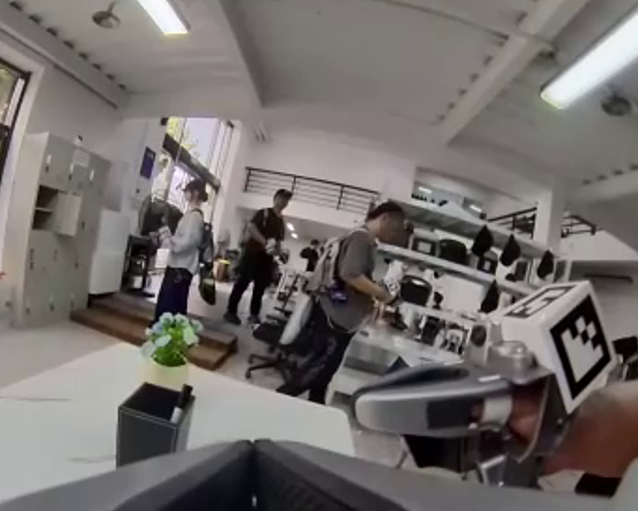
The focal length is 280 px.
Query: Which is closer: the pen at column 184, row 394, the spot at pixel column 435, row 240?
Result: pen at column 184, row 394
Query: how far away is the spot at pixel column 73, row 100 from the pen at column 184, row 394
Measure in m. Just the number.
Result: 3.75
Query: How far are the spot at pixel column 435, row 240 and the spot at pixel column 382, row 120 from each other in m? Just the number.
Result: 1.37
